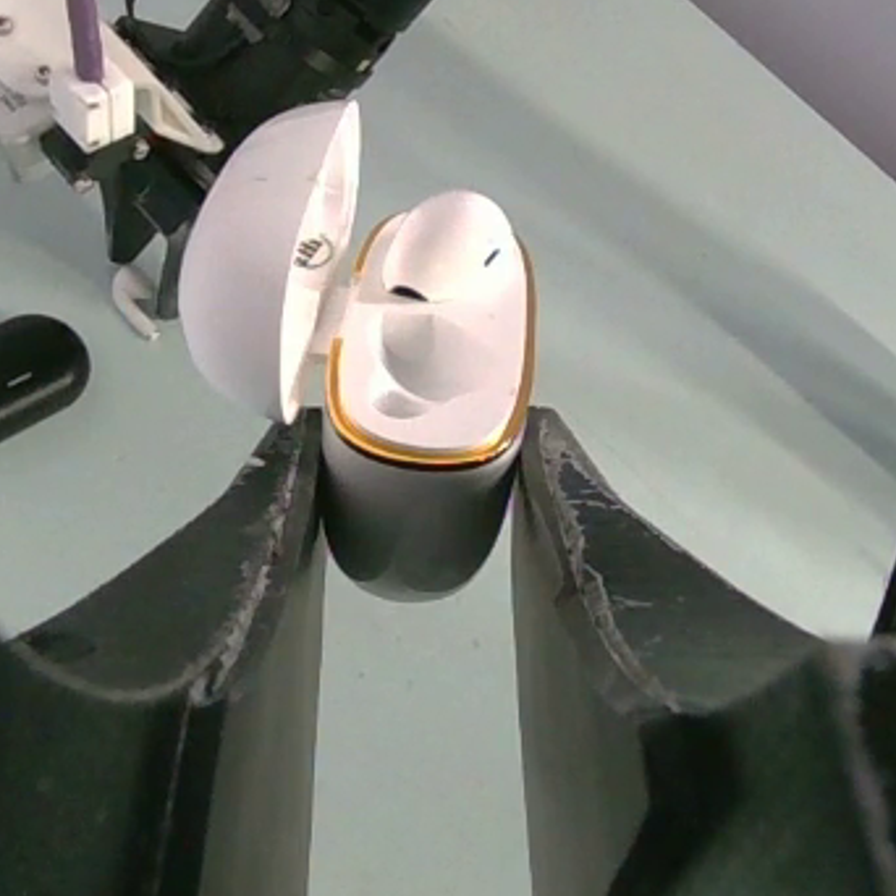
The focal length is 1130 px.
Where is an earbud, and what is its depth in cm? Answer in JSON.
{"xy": [446, 250], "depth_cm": 13.8}
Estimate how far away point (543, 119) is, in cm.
68.6
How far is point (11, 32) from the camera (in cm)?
30.8
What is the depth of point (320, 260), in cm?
12.6
